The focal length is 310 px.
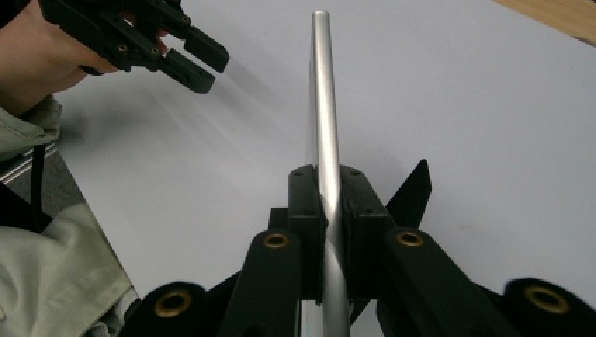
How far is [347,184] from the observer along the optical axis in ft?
0.31

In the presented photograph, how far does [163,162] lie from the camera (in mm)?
331

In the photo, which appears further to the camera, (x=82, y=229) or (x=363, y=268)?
(x=82, y=229)

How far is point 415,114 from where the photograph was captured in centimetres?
31.5

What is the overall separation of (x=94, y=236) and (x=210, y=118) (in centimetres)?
18.6

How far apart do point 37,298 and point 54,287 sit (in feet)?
0.05

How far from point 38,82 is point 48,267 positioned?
0.18 m

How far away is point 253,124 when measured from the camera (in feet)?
1.10

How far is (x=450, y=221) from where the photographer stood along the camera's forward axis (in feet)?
0.87

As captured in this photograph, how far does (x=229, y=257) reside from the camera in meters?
0.28

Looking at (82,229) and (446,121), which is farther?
(82,229)

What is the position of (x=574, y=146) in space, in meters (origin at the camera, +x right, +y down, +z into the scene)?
(0.255, -0.020, 0.280)

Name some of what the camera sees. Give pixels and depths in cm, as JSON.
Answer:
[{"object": "tablet", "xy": [322, 106], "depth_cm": 10.7}]

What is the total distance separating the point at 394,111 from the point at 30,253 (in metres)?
0.40

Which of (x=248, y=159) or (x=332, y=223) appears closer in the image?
(x=332, y=223)

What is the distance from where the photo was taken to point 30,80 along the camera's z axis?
0.27 m

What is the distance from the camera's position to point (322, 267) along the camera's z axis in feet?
0.26

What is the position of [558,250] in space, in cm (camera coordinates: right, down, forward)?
(21.2, 6.7, 24.6)
